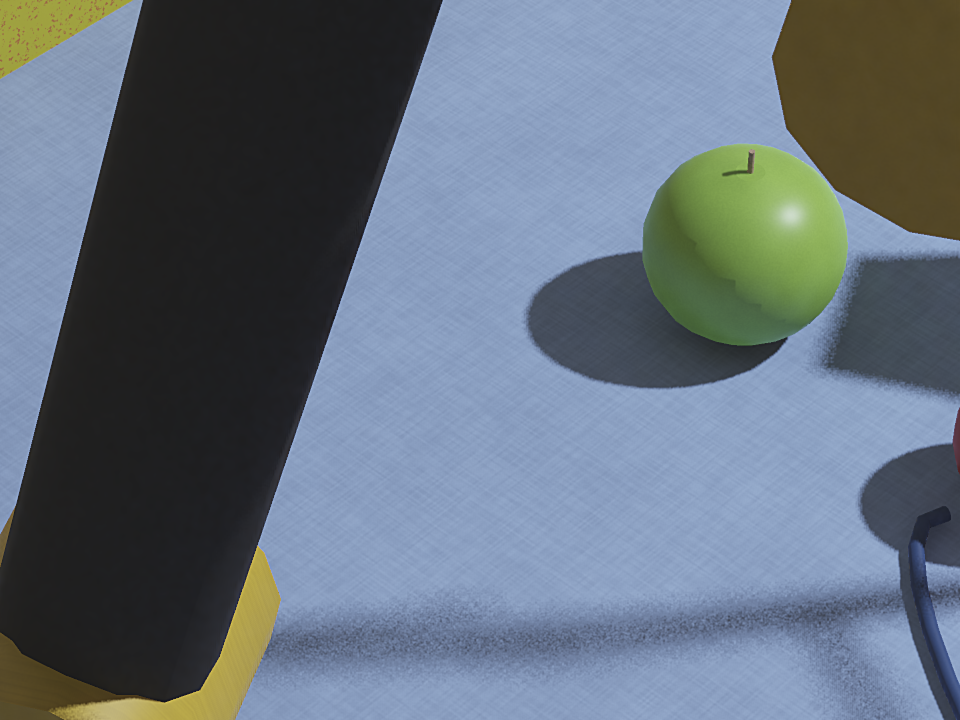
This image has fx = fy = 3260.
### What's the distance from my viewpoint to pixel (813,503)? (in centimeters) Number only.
123

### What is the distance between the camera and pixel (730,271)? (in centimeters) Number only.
124

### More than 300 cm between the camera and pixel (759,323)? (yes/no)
no

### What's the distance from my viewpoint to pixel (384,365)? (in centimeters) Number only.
128

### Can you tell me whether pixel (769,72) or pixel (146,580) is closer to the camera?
pixel (146,580)

